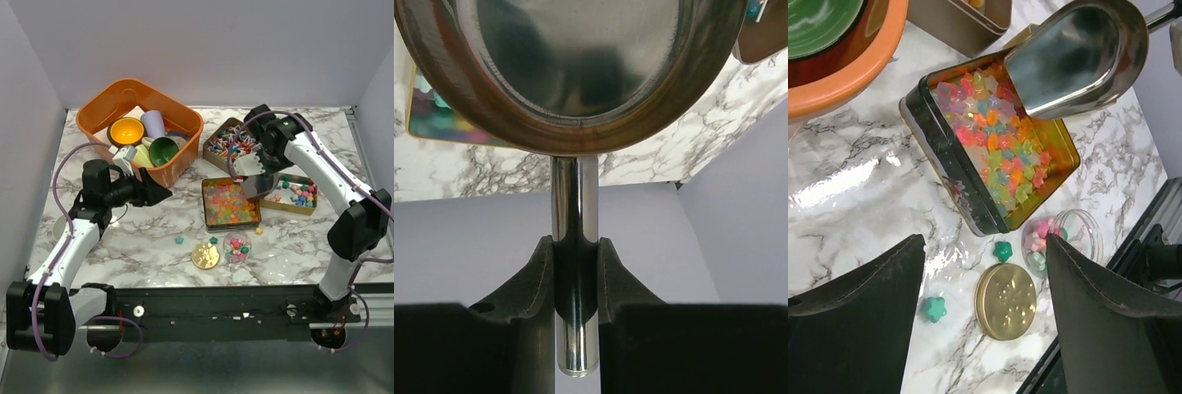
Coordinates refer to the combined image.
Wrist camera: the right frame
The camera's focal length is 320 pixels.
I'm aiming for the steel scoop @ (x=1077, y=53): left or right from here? Right.
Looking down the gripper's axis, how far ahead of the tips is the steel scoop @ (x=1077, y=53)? Around 11.1 inches.
